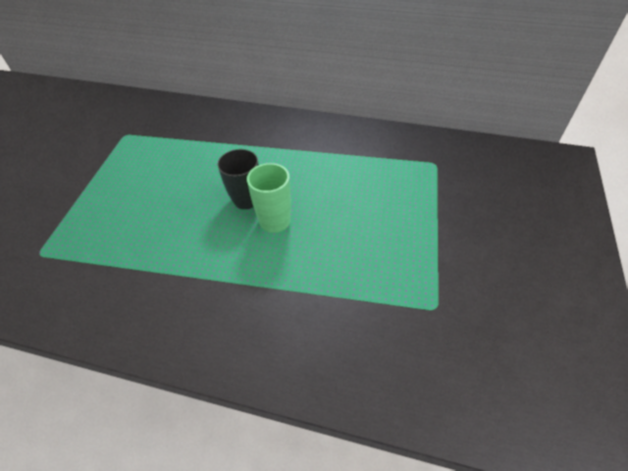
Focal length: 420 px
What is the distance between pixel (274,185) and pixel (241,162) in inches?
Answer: ~3.0 inches
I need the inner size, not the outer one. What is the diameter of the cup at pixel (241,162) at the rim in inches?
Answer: ~2.4 inches
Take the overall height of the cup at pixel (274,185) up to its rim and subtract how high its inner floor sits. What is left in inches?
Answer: ~3.7 inches
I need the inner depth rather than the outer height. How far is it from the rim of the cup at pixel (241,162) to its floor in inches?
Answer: ~3.3 inches
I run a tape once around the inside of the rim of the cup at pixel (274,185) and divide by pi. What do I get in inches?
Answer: ~2.2 inches
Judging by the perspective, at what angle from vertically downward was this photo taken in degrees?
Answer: ~39 degrees
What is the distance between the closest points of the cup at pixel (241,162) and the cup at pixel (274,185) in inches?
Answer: ~0.3 inches
